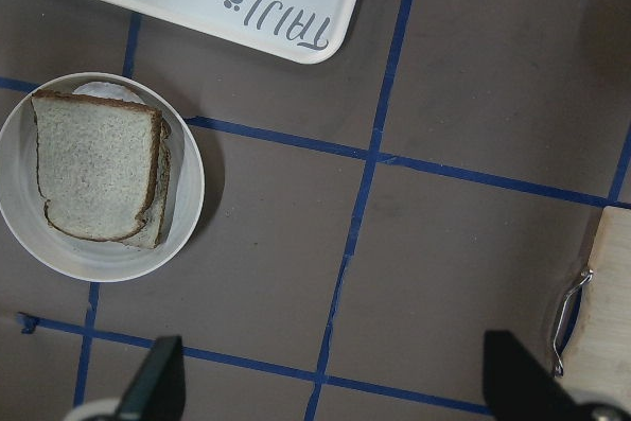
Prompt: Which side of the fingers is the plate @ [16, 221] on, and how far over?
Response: 28.2 cm left

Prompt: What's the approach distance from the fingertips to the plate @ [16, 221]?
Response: 31.4 cm

